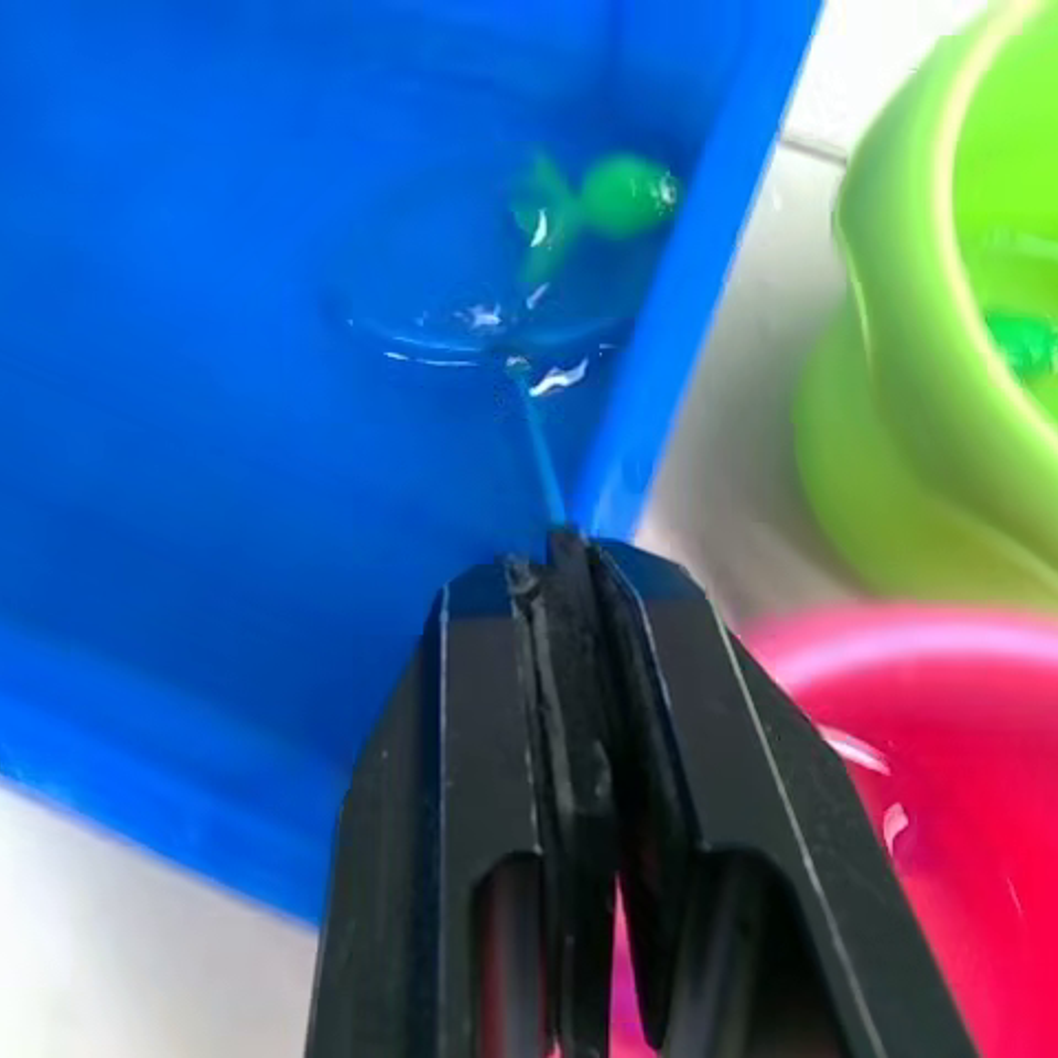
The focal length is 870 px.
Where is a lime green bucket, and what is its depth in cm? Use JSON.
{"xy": [990, 452], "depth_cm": 11.7}
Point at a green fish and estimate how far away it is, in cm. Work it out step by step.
Location: (629, 197)
Endpoints: (517, 228), (653, 163)
Size in pixels = sqrt((653 - 517)**2 + (228 - 163)**2) = 151 px
Physical size ~ 3.3 cm
Distance from the camera = focal length * physical size / size in pixels = 870 * 3.3 / 151 = 19.0 cm
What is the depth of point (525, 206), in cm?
19.5
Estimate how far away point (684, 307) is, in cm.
12.7
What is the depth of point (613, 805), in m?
0.07
